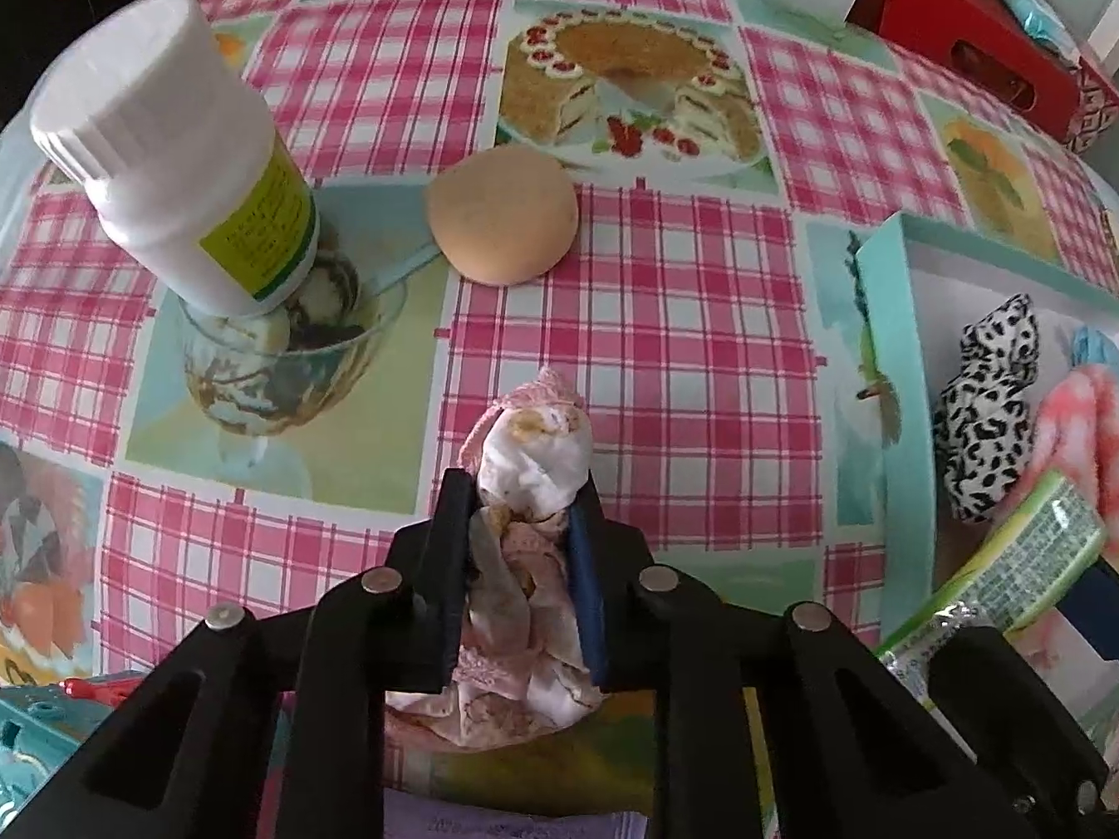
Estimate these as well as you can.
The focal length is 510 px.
The tan rounded puff at <503, 215> is approximately 5 centimeters in width.
The photo places the white bottle at <182, 157> at a depth of 9 centimeters.
Going straight from the white bottle at <182, 157> to the tan rounded puff at <503, 215> covers 10 centimeters.
The estimated depth of the checked table at <680, 323> from the camera is 16 centimeters.
